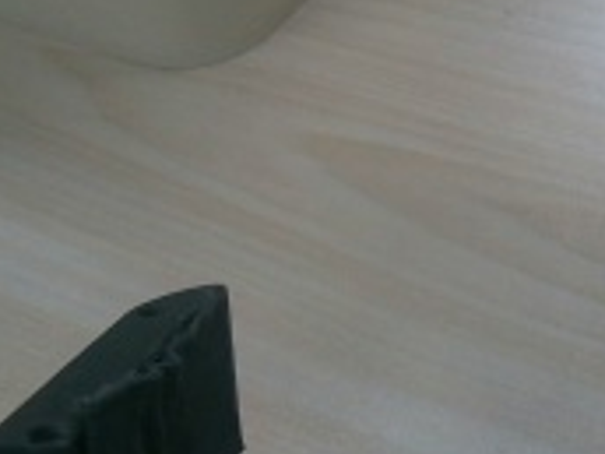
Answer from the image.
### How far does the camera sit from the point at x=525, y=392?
5.8 inches

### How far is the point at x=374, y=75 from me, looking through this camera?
8.2 inches

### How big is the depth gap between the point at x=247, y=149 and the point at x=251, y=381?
1.5 inches

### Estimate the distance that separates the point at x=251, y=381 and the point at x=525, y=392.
2.2 inches

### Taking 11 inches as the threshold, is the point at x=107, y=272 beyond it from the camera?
No

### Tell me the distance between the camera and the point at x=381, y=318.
6.4 inches

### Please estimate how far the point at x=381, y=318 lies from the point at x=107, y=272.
2.5 inches

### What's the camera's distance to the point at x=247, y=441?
6.0 inches

